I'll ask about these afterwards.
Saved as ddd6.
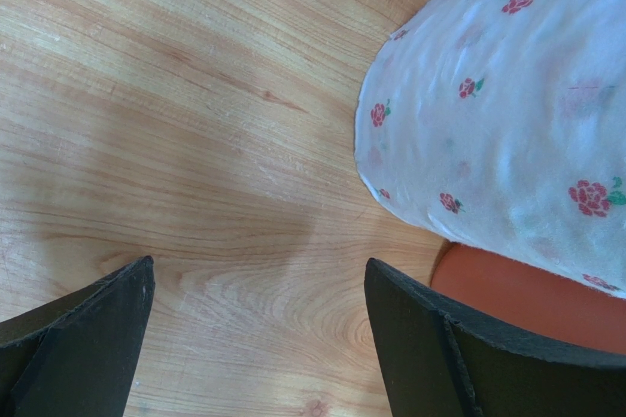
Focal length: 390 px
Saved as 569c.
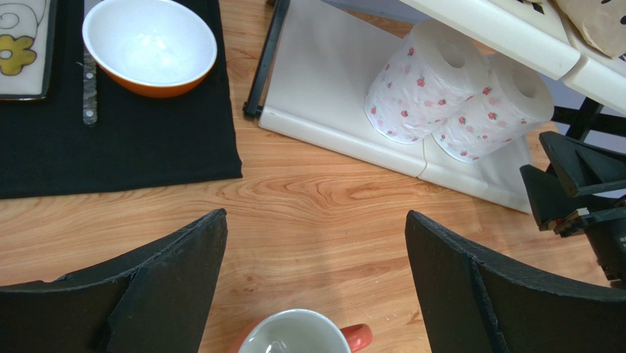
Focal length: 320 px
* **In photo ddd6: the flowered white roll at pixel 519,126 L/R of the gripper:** right
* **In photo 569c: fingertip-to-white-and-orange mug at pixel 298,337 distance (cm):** 16
